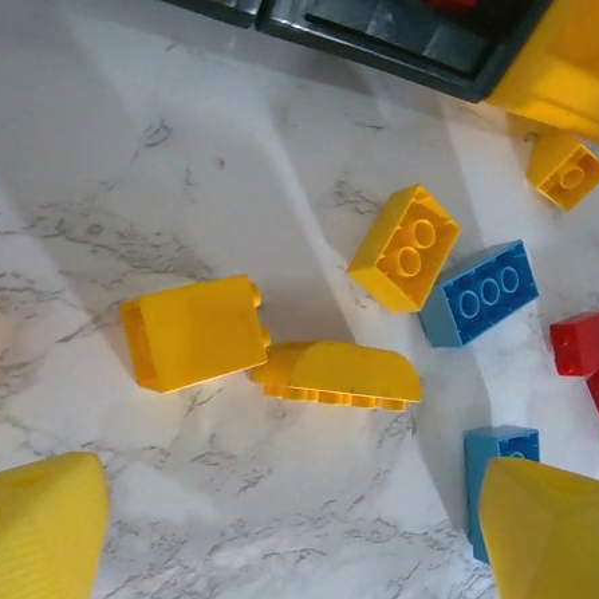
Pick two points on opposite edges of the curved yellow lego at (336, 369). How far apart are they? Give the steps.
Physical size ~ 2.4 cm
Endpoints: (333, 403), (339, 342)
Apparent size = sqrt((339 - 333)**2 + (403 - 342)**2) = 61 px
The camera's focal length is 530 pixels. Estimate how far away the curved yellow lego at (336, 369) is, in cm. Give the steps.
Distance = focal length * physical size / apparent size = 530 * 2.4 / 61 = 20.9 cm
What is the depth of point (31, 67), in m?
0.178
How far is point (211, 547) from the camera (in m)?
0.201
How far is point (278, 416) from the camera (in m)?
0.218
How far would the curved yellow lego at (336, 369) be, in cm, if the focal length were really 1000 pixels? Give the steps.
Distance = focal length * physical size / apparent size = 1000 * 2.4 / 61 = 39.3 cm
